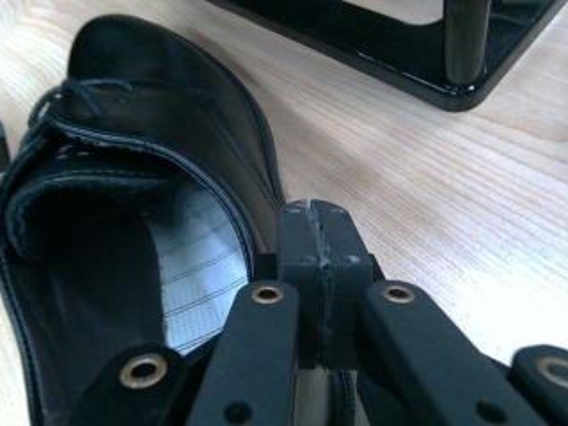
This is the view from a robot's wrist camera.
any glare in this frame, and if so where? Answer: yes, bright patch at lower right
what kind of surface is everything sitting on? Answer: light wood-grain surface
nearer the camera? the spot at (206, 63) or the spot at (59, 45) Answer: The spot at (206, 63).
What's the depth to the spot at (467, 80)? Answer: ~16.9 centimeters.
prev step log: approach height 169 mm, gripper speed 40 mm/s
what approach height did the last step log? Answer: 169 mm
What's the z-distance of the white striped insole at (199, 274) from the camera? Answer: ~19.4 centimeters.
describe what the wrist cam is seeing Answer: A black gripper with its fingers together is over a black lace-up shoe, with part of a glossy black frame-like object at the top right.
